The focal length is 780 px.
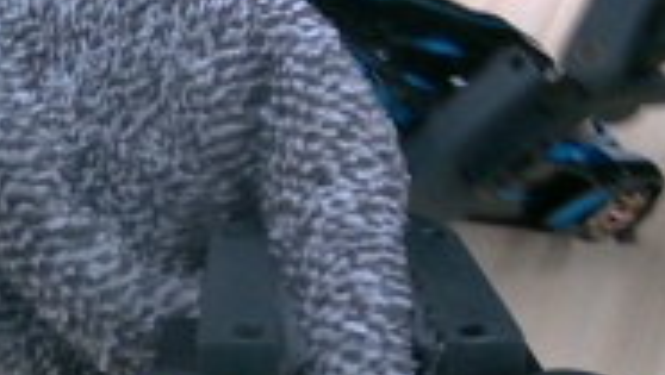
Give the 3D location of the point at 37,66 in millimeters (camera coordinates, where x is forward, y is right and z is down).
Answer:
(105, -41, -17)

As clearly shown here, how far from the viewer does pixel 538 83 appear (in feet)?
0.462

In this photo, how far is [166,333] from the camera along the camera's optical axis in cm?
8.7

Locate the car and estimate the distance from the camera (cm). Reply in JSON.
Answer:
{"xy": [445, 51], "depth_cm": 18.2}

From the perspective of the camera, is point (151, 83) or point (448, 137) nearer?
point (151, 83)

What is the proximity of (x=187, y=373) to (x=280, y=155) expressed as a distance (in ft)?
0.112

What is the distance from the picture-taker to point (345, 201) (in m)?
0.092

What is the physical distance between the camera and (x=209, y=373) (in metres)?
0.074

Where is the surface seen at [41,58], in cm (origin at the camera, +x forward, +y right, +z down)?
(10.5, -4.1, -1.8)

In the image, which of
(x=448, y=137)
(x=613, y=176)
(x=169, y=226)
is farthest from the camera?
(x=613, y=176)

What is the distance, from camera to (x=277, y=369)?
75 mm

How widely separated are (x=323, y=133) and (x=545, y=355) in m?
0.150

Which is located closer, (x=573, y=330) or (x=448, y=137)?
(x=448, y=137)

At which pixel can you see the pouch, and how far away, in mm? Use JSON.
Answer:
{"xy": [33, 123], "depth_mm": 97}

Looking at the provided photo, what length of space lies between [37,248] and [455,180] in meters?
0.081

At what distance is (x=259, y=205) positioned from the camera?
0.329 ft

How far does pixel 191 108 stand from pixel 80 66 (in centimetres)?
1.8

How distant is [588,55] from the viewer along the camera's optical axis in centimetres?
13.9

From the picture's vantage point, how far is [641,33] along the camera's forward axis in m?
0.136
